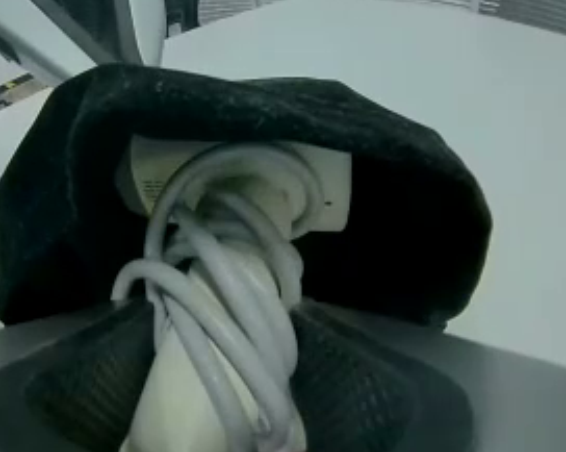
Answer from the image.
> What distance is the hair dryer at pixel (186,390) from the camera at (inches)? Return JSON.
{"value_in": 3.2}
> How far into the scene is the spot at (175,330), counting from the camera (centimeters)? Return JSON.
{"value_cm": 8.7}
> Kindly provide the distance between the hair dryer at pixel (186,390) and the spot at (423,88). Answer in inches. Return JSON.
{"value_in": 14.6}
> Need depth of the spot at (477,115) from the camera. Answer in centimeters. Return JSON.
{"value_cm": 29.3}
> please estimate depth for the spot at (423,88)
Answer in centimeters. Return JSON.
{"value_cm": 33.2}
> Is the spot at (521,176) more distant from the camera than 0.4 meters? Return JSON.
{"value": false}
